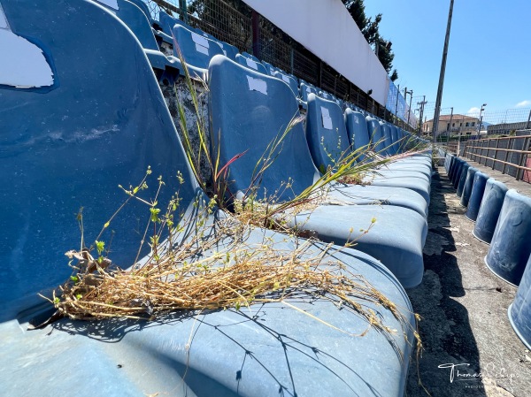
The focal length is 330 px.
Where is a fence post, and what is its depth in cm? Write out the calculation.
Pixel: (256, 34)
Endpoints: (253, 10), (258, 58)
Apparent size = √((258 - 253)² + (58 - 10)²) = 48 px
Real size ≈ 70.0 cm
Distance = focal length × real size / apparent size = 330 × 70.0 / 48 = 481.2 cm
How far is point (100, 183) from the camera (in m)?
0.955
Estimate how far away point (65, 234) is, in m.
0.899
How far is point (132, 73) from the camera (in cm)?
101.9
